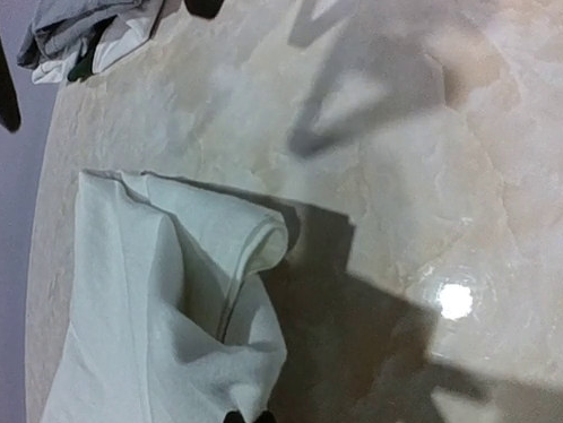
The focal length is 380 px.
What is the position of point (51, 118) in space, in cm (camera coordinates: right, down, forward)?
(-31.4, -13.3, 45.5)

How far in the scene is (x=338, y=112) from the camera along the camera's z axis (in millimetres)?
169

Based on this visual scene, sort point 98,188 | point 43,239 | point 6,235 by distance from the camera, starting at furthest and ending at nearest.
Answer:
point 6,235, point 43,239, point 98,188

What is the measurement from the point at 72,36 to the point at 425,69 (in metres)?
0.318

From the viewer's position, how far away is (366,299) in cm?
14.8

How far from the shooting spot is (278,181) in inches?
7.30

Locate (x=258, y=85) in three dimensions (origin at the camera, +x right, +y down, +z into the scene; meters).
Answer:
(-0.012, -0.069, 0.203)

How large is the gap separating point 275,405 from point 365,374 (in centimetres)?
5.2

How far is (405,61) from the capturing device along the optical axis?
150mm

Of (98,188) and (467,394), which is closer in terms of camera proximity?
(467,394)

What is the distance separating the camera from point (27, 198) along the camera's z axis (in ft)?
1.523

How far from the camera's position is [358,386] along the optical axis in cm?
14.4

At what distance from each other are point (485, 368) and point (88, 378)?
0.242 metres

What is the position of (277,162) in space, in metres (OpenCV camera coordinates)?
(-0.002, -0.024, 0.188)

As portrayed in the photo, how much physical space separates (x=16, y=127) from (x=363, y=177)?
0.426ft

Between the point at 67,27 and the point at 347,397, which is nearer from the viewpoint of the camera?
the point at 347,397

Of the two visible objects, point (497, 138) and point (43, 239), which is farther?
point (43, 239)

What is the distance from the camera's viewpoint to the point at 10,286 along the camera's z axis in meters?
0.449

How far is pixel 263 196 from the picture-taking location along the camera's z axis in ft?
0.623

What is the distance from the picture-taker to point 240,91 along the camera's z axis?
212 mm

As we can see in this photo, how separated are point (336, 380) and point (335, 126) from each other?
0.110m

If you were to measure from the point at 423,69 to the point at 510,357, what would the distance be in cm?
11.4

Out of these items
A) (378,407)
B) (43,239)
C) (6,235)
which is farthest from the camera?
(6,235)
